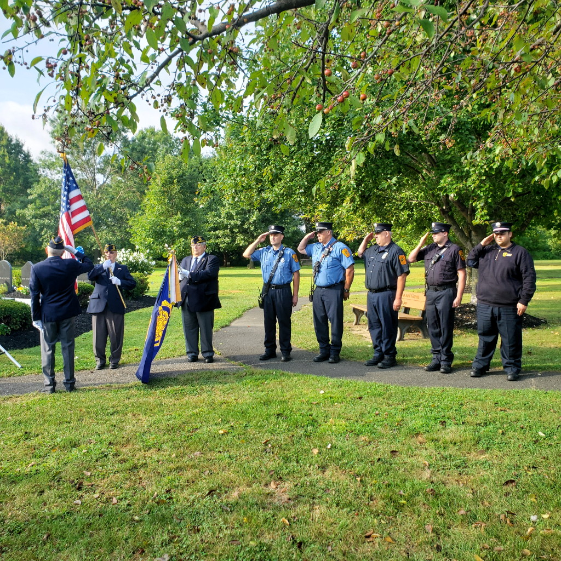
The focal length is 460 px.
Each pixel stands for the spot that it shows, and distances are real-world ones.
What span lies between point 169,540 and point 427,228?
52.7 ft

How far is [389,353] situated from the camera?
24.9ft

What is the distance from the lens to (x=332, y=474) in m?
3.88

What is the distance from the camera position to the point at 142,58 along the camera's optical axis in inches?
127

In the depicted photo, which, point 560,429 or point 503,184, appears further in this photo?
point 503,184

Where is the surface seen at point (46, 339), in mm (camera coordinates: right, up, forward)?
(-3200, -806, 6340)

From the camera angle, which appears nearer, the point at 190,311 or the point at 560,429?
the point at 560,429

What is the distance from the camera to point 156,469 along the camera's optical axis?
3996 mm

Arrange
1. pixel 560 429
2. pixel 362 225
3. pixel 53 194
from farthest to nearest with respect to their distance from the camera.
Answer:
pixel 53 194
pixel 362 225
pixel 560 429

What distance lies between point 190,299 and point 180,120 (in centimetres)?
405

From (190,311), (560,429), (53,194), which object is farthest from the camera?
(53,194)

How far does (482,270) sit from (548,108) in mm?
2382

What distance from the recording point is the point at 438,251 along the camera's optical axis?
748cm

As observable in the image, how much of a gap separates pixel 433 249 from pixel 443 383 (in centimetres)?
223

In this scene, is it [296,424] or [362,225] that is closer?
[296,424]

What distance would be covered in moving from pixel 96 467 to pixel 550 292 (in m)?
24.4

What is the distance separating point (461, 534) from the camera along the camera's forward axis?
10.1 feet

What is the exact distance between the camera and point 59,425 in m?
4.98

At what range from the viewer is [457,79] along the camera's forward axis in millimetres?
4828

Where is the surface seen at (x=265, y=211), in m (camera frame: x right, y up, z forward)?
(-1.48, 7.07, 47.25)

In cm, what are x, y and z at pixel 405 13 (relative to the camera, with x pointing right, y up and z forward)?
(104, 222, 385)

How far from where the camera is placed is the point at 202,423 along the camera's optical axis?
5027 mm

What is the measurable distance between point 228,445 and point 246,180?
911 cm
